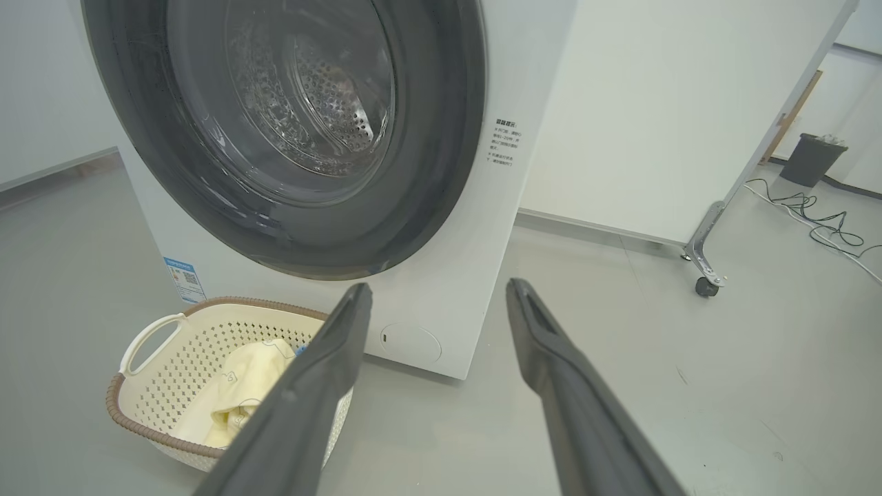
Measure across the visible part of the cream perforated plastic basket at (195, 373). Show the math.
Physical span ≈ 21.8 cm
Edges: (146, 437), (254, 299)
Apparent span = √((254 - 146)² + (437 - 299)²) = 175 px
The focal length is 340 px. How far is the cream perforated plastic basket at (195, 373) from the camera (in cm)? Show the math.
Distance from the camera = focal length × physical span / apparent span = 340 × 21.8 / 175 = 42.4 cm
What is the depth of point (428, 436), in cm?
53.5
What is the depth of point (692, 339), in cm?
79.8
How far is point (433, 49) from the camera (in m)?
0.303
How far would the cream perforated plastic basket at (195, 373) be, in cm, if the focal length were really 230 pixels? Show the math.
Distance from the camera = focal length × physical span / apparent span = 230 × 21.8 / 175 = 28.7 cm
